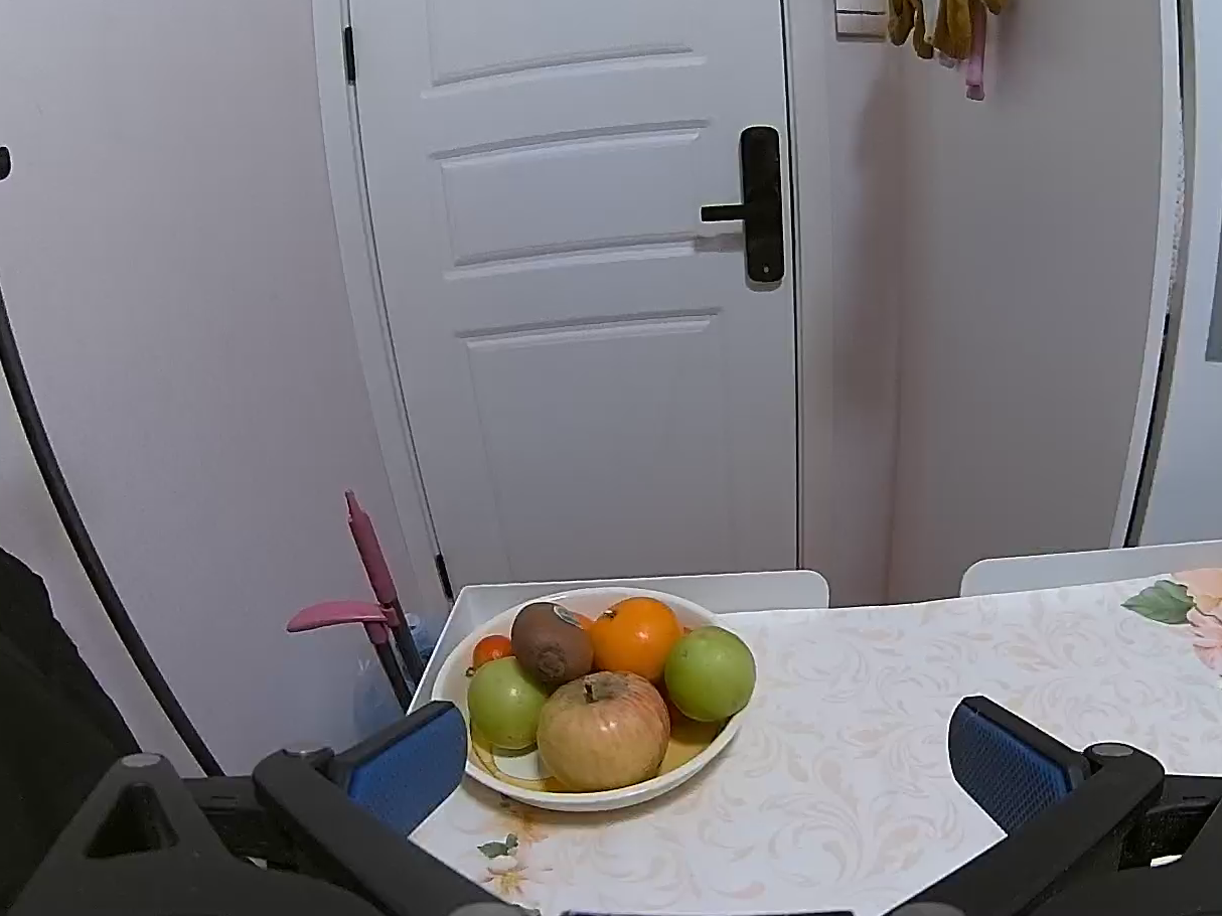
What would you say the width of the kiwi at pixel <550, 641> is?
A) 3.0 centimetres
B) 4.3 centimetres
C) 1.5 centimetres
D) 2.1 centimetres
B
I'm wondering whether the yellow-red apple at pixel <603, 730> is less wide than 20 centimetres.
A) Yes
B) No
A
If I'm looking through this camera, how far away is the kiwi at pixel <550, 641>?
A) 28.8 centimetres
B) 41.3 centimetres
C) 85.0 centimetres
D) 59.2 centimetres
B
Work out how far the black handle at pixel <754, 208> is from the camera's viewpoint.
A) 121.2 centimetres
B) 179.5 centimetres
A
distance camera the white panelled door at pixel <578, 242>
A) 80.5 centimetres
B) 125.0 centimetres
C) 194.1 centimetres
B
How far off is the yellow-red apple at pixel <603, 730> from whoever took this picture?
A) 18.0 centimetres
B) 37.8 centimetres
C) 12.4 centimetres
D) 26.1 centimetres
B
